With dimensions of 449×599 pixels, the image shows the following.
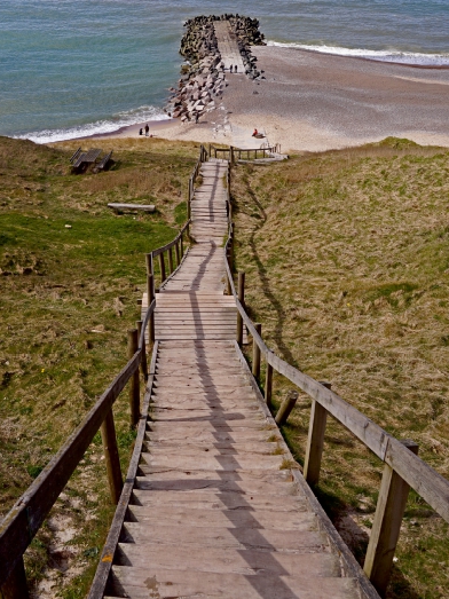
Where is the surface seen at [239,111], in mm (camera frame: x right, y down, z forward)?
(1150, -13736, 41925)

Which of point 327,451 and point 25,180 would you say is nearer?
point 327,451

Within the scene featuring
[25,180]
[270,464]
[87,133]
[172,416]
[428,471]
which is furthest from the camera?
[87,133]

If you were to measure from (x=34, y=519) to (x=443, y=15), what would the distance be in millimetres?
75053

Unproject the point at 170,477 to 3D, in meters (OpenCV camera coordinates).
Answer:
(-0.56, 1.77, 6.07)

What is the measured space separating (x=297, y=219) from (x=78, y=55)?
4020 cm

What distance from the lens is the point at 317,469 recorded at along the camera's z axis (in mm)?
6198

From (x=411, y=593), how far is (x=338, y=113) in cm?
3909

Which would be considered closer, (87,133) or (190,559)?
(190,559)

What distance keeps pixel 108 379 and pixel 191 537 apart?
246 inches

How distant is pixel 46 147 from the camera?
3087cm

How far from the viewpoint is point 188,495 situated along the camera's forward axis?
5.69m

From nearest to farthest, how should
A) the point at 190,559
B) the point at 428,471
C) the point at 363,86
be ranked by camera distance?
the point at 428,471 < the point at 190,559 < the point at 363,86

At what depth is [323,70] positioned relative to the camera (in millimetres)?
49897

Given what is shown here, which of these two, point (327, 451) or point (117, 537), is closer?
point (117, 537)

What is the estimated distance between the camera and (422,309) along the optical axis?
12.6m

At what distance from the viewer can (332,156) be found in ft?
88.9

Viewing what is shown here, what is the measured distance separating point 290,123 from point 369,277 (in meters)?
26.5

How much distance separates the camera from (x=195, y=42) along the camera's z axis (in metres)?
56.0

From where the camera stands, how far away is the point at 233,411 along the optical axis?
8.17 metres

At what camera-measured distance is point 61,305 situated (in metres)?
14.8

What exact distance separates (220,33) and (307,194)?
43.3 meters

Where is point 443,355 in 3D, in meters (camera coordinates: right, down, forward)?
(3.75, 0.93, 10.54)
